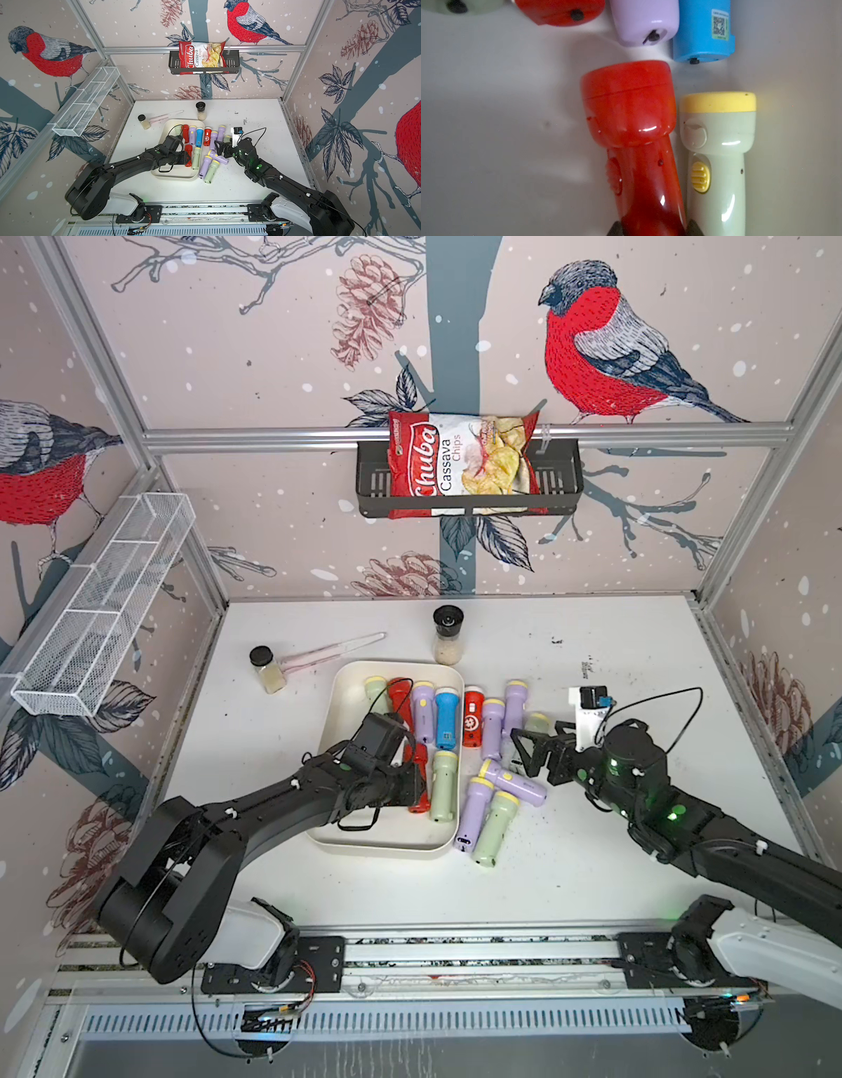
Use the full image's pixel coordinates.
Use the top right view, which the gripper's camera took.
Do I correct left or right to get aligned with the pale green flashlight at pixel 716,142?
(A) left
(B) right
(B) right

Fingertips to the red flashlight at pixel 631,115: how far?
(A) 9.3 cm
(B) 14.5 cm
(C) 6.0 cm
(C) 6.0 cm

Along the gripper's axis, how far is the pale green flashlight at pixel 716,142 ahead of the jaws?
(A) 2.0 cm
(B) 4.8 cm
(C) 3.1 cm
(A) 2.0 cm

